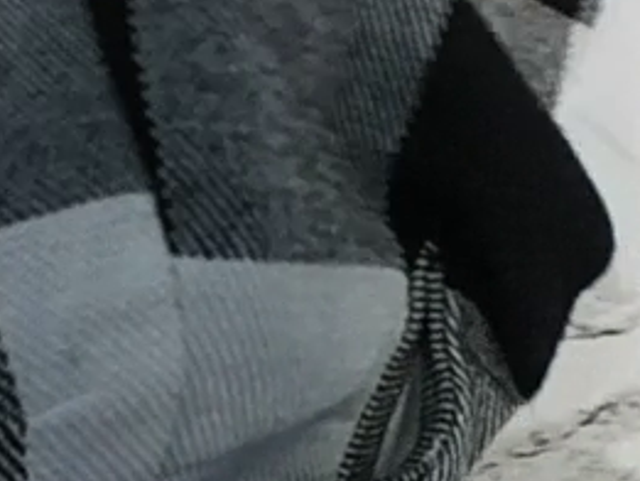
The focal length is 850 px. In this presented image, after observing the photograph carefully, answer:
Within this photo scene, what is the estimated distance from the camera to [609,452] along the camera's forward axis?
0.130 meters

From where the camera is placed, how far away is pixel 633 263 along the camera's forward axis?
0.133 m

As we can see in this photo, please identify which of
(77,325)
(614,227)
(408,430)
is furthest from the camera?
(614,227)

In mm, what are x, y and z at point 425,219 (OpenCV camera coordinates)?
(14, -3, 114)

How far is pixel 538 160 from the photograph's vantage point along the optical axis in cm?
12.0

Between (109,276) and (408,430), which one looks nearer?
(109,276)

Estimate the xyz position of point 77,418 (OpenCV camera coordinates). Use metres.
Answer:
(-0.026, 0.019, 0.086)

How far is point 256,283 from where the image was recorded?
9.9cm

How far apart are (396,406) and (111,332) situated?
0.132 feet

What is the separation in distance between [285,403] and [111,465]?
22mm

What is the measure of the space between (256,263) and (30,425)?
32 mm

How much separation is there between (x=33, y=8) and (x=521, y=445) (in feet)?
0.308

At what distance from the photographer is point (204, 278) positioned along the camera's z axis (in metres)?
0.096

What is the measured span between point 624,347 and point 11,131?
99 mm

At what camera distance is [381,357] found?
0.107 m

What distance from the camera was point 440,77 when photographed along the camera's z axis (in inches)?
4.59

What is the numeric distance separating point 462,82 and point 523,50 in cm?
1.8

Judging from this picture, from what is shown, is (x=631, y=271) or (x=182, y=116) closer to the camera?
(x=182, y=116)

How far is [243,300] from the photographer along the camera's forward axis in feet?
0.320

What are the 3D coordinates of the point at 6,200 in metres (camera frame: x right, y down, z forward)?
(-0.034, -0.004, 0.086)

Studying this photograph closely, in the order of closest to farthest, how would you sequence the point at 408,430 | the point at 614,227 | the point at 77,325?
the point at 77,325, the point at 408,430, the point at 614,227

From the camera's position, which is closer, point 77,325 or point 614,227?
point 77,325

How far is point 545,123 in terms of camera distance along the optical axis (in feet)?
0.403
